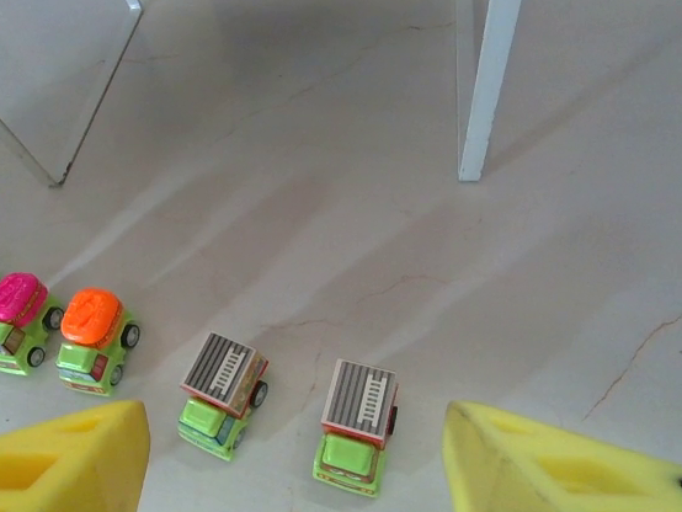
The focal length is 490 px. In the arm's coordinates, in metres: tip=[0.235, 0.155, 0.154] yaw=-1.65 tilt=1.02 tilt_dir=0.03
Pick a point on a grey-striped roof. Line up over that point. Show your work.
Grey-striped roof: pixel (358, 405)
Where the gripper would land: (346, 489)
Gap right in the image ≈ 0.009 m
Gap up in the image ≈ 0.029 m
Image right, in the arm's axes = (cos(yaw), sin(yaw)) = (cos(-1.65), sin(-1.65)) = (-0.079, -0.997)
Image up, in the arm's axes = (-sin(yaw), cos(yaw)) = (0.997, -0.079)
Move = gap right × image right + gap up × image up = 0.009 × (-0.079, -0.997) + 0.029 × (0.997, -0.079) = (0.028, -0.011) m
New position = tip + move = (0.235, 0.155) + (0.028, -0.011) = (0.263, 0.144) m
Length of the move = √(0.028² + (-0.011)²) = 0.030 m
Lined up to begin with (within 0.02 m)? 0.030 ≥ 0.02, so no
